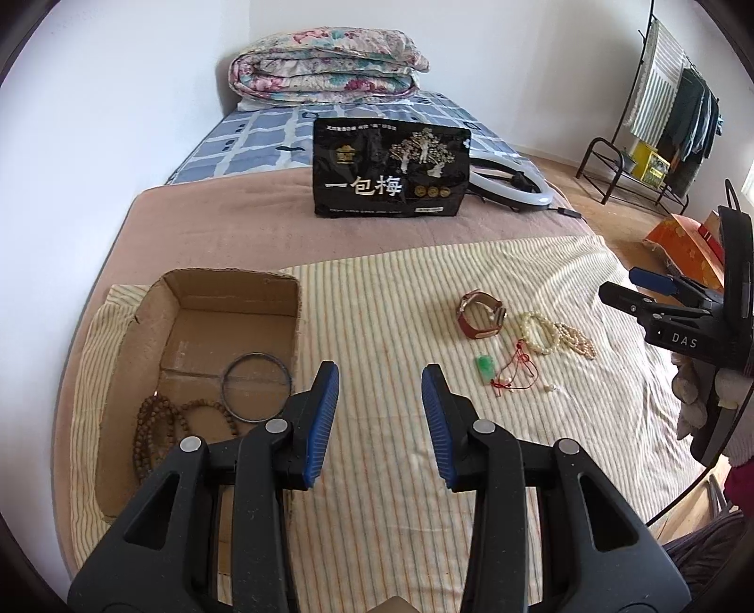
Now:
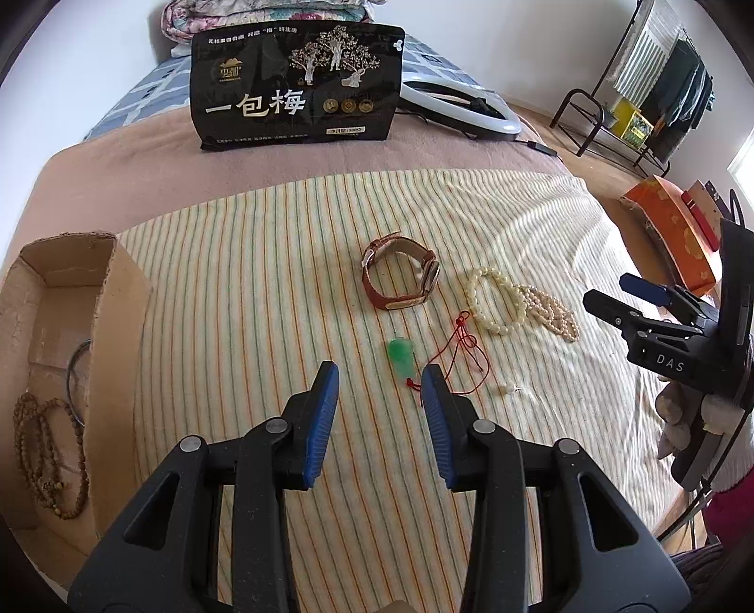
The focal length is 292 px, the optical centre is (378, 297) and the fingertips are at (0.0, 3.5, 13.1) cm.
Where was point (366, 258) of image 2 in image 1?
[462, 306]
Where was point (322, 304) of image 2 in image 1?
[435, 335]
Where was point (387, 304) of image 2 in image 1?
[476, 335]
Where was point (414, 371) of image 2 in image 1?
[494, 375]
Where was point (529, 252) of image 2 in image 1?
[561, 299]
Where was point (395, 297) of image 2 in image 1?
[480, 330]
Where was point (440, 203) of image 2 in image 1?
[500, 267]
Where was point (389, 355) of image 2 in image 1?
[478, 366]
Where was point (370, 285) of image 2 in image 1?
[466, 323]
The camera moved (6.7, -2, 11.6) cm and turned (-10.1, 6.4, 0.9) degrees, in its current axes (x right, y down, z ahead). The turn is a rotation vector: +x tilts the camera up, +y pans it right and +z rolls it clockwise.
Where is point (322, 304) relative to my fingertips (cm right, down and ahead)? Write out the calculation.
Same point in image 1: (435, 335)
Lens distortion: small
Without the rotation = (435, 335) rotated by (10.1, -6.4, -0.9) degrees = (402, 282)
Disparity in x = 402 - 322 = 80 px
Pixels from centre = 402 - 378 = 24 px
Depth = (focal length × move right - pixels from centre × move ahead) / disparity = (292 × 6.7 - 24 × 11.6) / 80 = (1956.4 - 278.4) / 80 = 1678 / 80 = 21.0 cm
Right of the camera = (x - centre x) × depth / focal length = (322 - 378) × 21.0 / 292 = -4.0 cm
Down from the camera = (y - centre y) × depth / focal length = (304 - 297) × 21.0 / 292 = 0.5 cm
From the fingertips = (right, down, depth) - fingertips = (-4.0, 0.5, 21.0) - (0.0, 3.5, 13.1) = (-4.0, -3.0, 7.9) cm
Between the fingers? no
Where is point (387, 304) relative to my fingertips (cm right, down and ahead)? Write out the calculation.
Same point in image 1: (476, 335)
Lens distortion: too large to triangulate
Depth ≈ 20.1 cm
Right of the camera = (x - centre x) × depth / focal length = (387 - 378) × 20.1 / 292 = 0.6 cm
Down from the camera = (y - centre y) × depth / focal length = (304 - 297) × 20.1 / 292 = 0.5 cm
From the fingertips = (right, down, depth) - fingertips = (0.6, 0.5, 20.1) - (0.0, 3.5, 13.1) = (0.6, -3.0, 7.0) cm
Between the fingers? no
